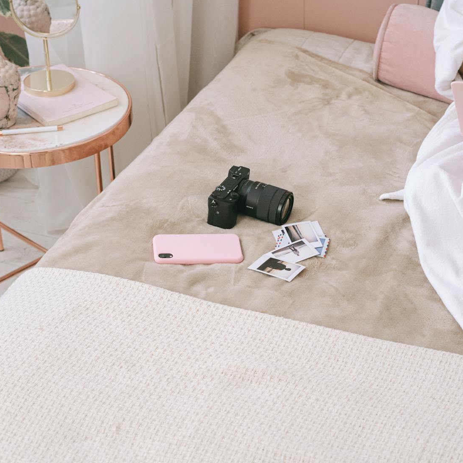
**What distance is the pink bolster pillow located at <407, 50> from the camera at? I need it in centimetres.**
Around 227.5 cm

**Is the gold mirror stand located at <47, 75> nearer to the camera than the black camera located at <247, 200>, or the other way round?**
The black camera

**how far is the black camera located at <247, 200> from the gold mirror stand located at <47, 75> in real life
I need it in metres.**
Around 0.551 m

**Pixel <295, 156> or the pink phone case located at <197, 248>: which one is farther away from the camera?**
Pixel <295, 156>

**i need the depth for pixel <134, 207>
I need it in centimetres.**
Around 184.3 cm

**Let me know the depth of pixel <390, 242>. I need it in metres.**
Around 1.818 m

